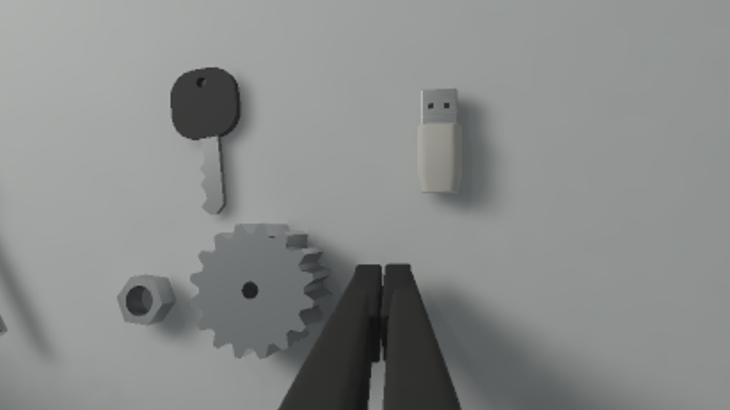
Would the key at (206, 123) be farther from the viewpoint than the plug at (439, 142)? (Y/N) Y.
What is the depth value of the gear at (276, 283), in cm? 16.3 cm.
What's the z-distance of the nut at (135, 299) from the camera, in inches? 7.6 in.
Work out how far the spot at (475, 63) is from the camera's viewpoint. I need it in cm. 16.7 cm.
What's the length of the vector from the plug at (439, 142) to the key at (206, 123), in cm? 8.7 cm.
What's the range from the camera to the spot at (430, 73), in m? 0.171 m.
